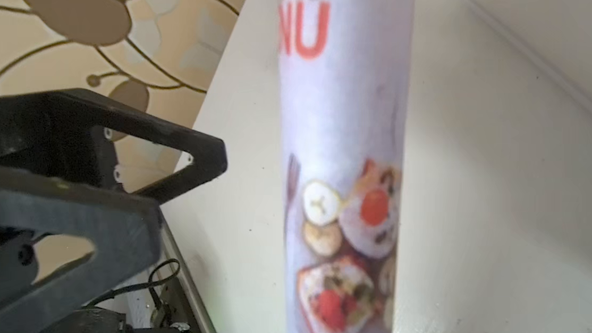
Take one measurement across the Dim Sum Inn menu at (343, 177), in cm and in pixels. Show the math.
Actual size ≈ 2.4 cm
Edge pixels: (286, 179), (402, 175)
Apparent size = √((402 - 286)² + (179 - 175)²) = 116 px
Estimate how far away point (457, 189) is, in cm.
23.8
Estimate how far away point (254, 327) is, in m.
0.348
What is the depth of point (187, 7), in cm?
56.9
